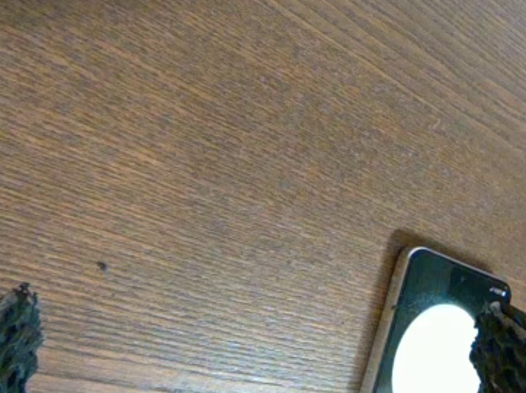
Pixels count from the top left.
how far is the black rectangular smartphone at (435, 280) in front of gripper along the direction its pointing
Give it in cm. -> 9.7 cm.
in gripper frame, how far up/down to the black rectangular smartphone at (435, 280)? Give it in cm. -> Down 7.2 cm.
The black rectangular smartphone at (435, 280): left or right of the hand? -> Right.
